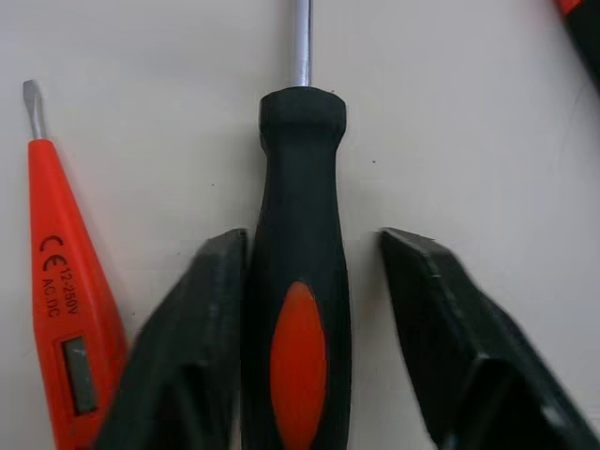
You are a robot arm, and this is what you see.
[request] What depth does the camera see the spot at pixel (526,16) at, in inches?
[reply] around 4.3 inches
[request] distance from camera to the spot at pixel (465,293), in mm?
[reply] around 64 millimetres
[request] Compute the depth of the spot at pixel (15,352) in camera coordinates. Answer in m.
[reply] around 0.091 metres
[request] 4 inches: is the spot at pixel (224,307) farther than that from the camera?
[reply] no
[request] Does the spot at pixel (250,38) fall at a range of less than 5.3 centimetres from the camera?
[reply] no
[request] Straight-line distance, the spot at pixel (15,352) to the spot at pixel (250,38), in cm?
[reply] around 10.3 centimetres
